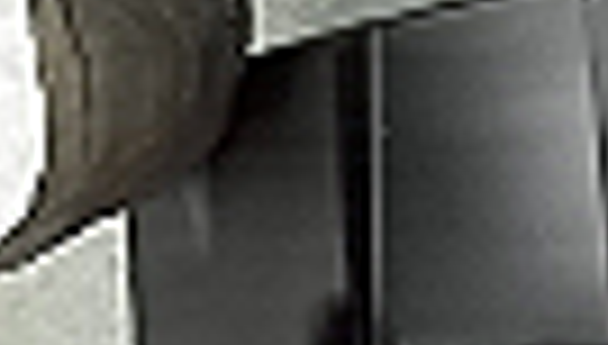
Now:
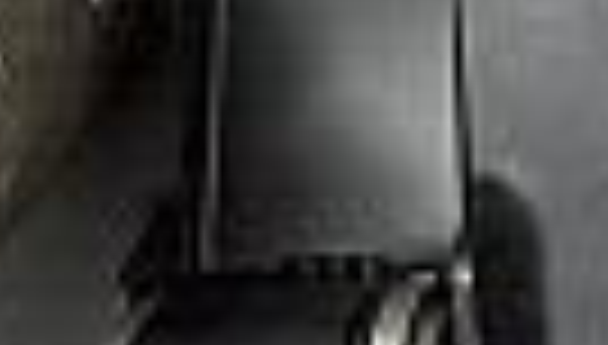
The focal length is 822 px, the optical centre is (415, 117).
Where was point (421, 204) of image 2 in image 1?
[580, 305]
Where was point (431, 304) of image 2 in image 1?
out of view
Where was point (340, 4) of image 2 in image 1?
[487, 105]
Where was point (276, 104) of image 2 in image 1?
[434, 202]
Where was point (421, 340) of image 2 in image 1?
out of view
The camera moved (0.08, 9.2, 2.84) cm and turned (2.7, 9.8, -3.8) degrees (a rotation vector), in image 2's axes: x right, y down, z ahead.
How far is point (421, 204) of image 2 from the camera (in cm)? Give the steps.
In image 1: (580, 305)
Lens distortion: small
With the camera's turn undone = (580, 305) rotated by (-2.7, -9.8, 3.8) degrees = (424, 348)
Disparity in y = 348 - 204 = 144 px
Pixels from centre = 348 - 117 = 231 px
Depth = (focal length * move down - pixels from centre * move ahead) / disparity = (822 * 9.2 - 231 * 2.84) / 144 = (7562.4 - 656.04) / 144 = 6906.36 / 144 = 48.0 cm
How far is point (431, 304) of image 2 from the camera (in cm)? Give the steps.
In image 1: out of view, so can't triangulate
Estimated depth ≈ 38.2 cm
